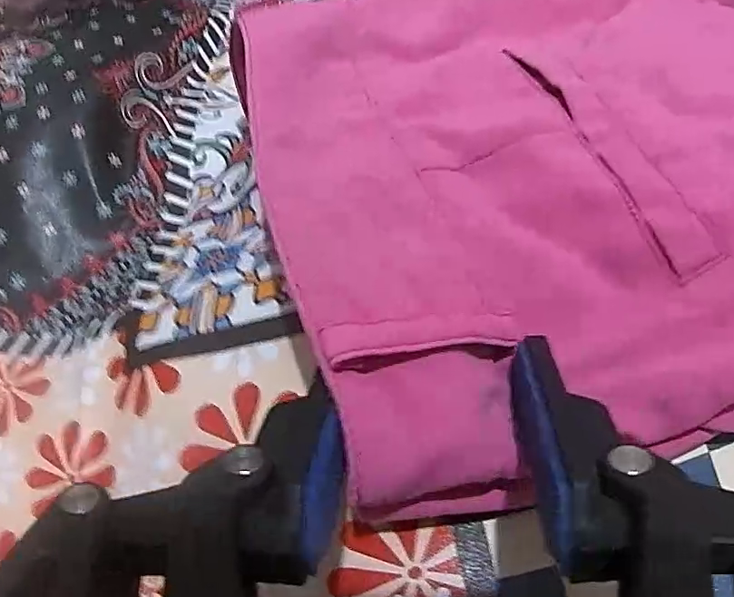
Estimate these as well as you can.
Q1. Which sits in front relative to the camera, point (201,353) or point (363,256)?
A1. point (363,256)

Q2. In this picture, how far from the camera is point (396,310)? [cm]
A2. 11.9 centimeters

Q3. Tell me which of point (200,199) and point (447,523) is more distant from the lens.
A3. point (200,199)

